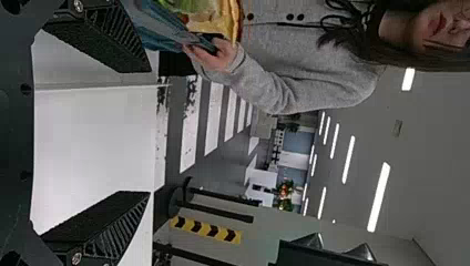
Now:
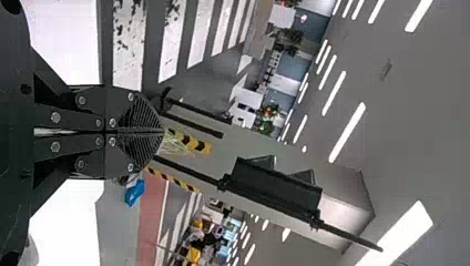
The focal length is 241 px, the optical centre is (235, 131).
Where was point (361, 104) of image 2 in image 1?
[385, 164]
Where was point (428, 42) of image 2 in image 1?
[431, 95]
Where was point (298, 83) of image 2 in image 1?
[307, 156]
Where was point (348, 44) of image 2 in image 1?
[348, 112]
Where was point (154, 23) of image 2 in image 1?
[175, 119]
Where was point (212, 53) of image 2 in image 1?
[225, 139]
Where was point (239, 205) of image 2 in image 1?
out of view
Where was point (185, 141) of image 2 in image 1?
[213, 232]
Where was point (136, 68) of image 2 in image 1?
[161, 161]
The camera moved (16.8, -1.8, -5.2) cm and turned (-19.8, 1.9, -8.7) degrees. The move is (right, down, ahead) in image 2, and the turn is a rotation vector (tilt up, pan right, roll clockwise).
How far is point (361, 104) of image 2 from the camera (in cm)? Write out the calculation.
In image 1: (385, 164)
Lens distortion: small
Corrected for the turn = (385, 164) rotated by (19.8, -1.9, 8.7) degrees = (373, 102)
Shift in x = 373 - 361 = 12 px
Pixels from centre = 373 - 235 = 138 px
Depth = (focal length * move right - pixels from centre * move ahead) / shift = (241 * 16.8 - 138 * (-5.2)) / 12 = (4048.8 - (-717.6)) / 12 = 4766.4 / 12 = 397.2 cm
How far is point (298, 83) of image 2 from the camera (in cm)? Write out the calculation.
In image 1: (307, 156)
Lens distortion: small
Corrected for the turn = (307, 156) rotated by (19.8, -1.9, 8.7) degrees = (301, 82)
Shift in x = 301 - 298 = 3 px, too small to triangulate
Estimated depth ≈ 1488.6 cm
